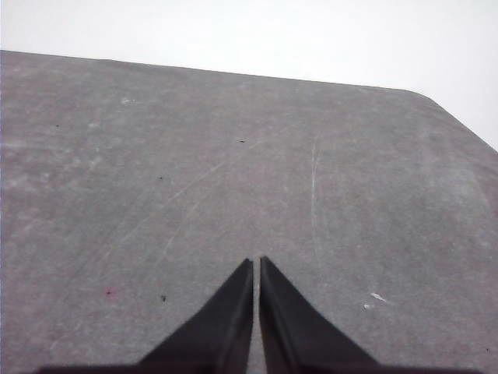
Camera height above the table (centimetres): 20.6
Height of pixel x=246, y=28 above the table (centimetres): 8.4
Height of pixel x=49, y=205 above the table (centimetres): 0.0
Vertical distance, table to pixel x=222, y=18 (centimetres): 9.5
